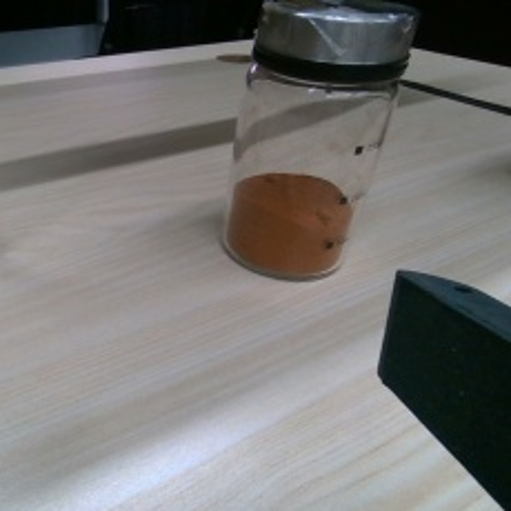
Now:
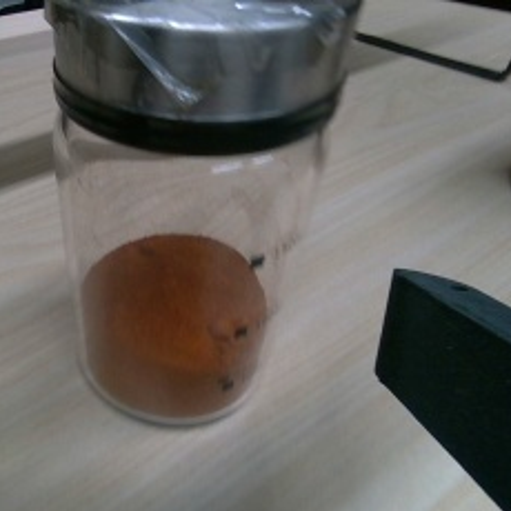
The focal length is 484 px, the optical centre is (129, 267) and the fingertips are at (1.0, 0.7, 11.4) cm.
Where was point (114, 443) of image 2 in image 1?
[253, 284]
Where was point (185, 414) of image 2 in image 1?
[299, 269]
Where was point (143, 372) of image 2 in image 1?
[275, 232]
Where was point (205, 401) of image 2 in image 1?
[312, 258]
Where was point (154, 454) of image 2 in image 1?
[279, 290]
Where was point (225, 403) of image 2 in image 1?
[323, 266]
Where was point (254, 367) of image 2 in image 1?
[341, 247]
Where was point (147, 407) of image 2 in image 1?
[274, 263]
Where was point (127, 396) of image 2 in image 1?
[261, 256]
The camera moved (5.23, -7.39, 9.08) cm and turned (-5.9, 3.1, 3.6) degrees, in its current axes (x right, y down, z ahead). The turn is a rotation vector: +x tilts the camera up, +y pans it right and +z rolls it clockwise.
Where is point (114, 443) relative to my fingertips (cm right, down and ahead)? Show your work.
Match in image 1: (253, 284)
Lens distortion: small
Without the rotation = (253, 284) rotated by (5.9, -3.1, -3.6) degrees = (225, 227)
Disparity in y = 227 - 443 = -216 px
Pixels from centre = 227 - 267 = -40 px
Depth = (focal length * move down - pixels from centre * move ahead) / disparity = (484 * (-7.39) - (-40) * 9.08) / (-216) = (-3576.76 - (-363.2)) / (-216) = -3213.56 / (-216) = 14.9 cm
Right of the camera = (x - centre x) * depth / focal length = (114 - 129) * 14.9 / 484 = -0.5 cm
Down from the camera = (y - centre y) * depth / focal length = (443 - 267) * 14.9 / 484 = 5.4 cm
Offset = (right, down, depth) - fingertips = (-0.5, 5.4, 14.9) - (1.0, 0.7, 11.4) = (-1.5, 4.7, 3.5) cm
If I closed now, would that point be between the fingertips? no
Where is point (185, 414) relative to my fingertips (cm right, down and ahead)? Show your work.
Match in image 1: (299, 269)
Lens distortion: small
Without the rotation = (299, 269) rotated by (5.9, -3.1, -3.6) degrees = (269, 210)
Disparity in y = 210 - 414 = -204 px
Pixels from centre = 210 - 267 = -57 px
Depth = (focal length * move down - pixels from centre * move ahead) / disparity = (484 * (-7.39) - (-57) * 9.08) / (-204) = (-3576.76 - (-517.56)) / (-204) = -3059.2 / (-204) = 15.0 cm
Right of the camera = (x - centre x) * depth / focal length = (185 - 129) * 15.0 / 484 = 1.7 cm
Down from the camera = (y - centre y) * depth / focal length = (414 - 267) * 15.0 / 484 = 4.6 cm
Offset = (right, down, depth) - fingertips = (1.7, 4.6, 15.0) - (1.0, 0.7, 11.4) = (0.7, 3.9, 3.6) cm
If I closed now, would that point be between the fingertips? no
